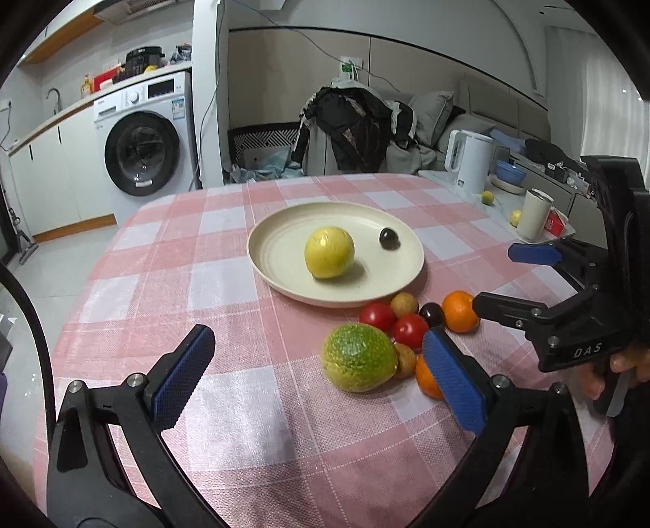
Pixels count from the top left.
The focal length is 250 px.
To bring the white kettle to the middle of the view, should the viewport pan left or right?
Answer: Right
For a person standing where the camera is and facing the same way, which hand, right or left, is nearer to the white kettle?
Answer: Right
